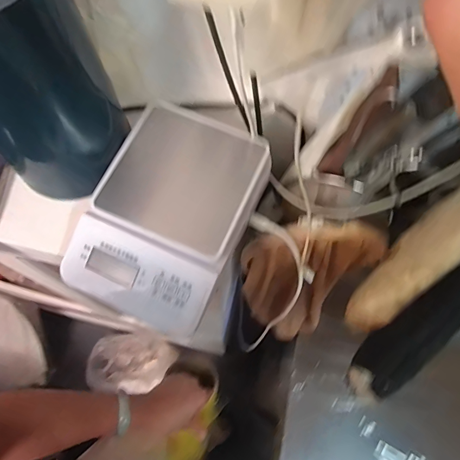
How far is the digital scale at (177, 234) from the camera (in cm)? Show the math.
Endpoints: (217, 120), (123, 312)
Physical size ~ 23.0 cm
Apparent size = sqrt((217 - 123)**2 + (312 - 120)**2) = 214 px
Focal length ~ 390 px
Depth = focal length * physical size / apparent size = 390 * 23.0 / 214 = 41.9 cm
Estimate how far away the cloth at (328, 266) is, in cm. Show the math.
Endpoints: (241, 256), (385, 256)
Physical size ~ 19.8 cm
Apparent size = 385 - 241 = 144 px
Depth = focal length * physical size / apparent size = 390 * 19.8 / 144 = 53.6 cm
